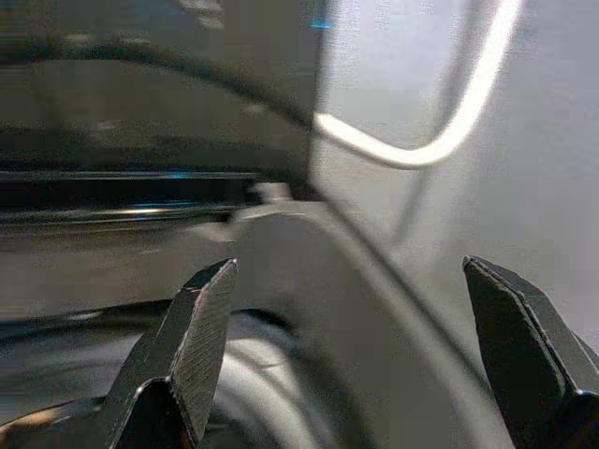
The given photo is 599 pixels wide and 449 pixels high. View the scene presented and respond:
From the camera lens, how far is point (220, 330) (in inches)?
3.73

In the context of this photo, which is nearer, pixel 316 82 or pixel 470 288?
pixel 470 288

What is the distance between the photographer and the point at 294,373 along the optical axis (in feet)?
1.041

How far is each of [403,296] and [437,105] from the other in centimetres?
40.9

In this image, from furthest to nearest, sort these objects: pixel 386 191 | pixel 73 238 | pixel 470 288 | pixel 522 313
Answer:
1. pixel 386 191
2. pixel 73 238
3. pixel 470 288
4. pixel 522 313

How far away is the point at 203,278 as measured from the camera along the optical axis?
0.308 feet

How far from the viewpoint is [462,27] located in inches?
19.69

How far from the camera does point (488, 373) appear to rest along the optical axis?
9.1cm

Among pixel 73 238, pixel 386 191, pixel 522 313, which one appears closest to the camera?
pixel 522 313

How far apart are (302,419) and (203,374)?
259 mm

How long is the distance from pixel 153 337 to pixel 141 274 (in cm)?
23.1

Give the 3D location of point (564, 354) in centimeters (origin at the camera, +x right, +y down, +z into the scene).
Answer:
(4.7, 2.4, 6.8)

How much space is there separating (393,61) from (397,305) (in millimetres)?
373

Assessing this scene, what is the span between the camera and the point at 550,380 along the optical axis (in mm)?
68

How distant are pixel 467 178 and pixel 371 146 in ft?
1.201

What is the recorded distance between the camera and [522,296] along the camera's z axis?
3.24 inches

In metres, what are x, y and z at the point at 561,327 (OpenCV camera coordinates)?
(0.050, 0.020, 0.074)

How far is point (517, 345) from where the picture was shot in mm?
79

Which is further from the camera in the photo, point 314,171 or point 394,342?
point 314,171

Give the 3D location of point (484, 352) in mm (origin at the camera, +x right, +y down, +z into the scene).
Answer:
(45, 32, 93)

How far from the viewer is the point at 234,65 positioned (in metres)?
0.260

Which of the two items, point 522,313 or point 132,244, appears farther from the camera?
point 132,244

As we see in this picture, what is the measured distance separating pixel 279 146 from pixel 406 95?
0.949 feet
